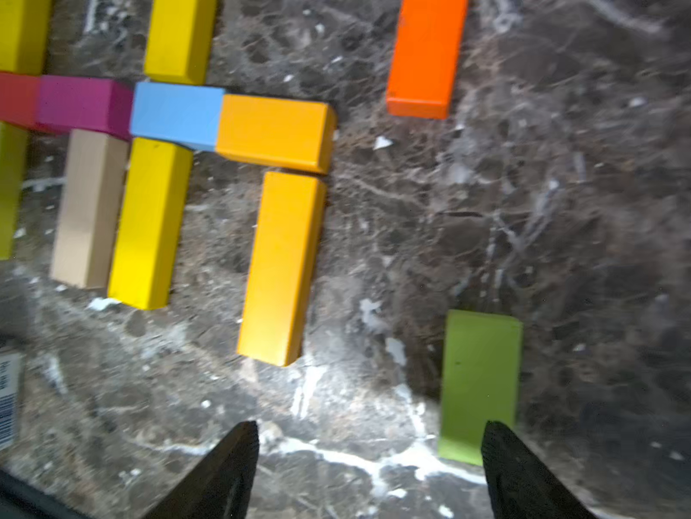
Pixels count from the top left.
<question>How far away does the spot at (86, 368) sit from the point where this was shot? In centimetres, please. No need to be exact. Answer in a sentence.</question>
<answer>From the lens, the spot at (86, 368) is about 21 cm away.</answer>
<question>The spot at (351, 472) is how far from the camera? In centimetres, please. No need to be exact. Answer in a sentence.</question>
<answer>The estimated depth of the spot at (351, 472) from the camera is 15 cm.</answer>
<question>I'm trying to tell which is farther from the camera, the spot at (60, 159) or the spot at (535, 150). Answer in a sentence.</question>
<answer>Of the spot at (60, 159) and the spot at (535, 150), the camera is farther from the spot at (60, 159).</answer>
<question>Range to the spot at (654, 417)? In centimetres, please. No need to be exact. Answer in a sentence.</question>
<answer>In this image, the depth of the spot at (654, 417) is roughly 11 cm.</answer>
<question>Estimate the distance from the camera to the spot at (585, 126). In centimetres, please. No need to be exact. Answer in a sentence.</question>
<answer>The distance from the camera to the spot at (585, 126) is 12 cm.</answer>
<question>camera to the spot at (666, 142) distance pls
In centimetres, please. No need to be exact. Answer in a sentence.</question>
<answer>The range from the camera to the spot at (666, 142) is 11 cm.</answer>
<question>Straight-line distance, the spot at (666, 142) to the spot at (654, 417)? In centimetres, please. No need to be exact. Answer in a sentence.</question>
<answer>In the real scene, the spot at (666, 142) and the spot at (654, 417) are separated by 11 cm, point to point.</answer>
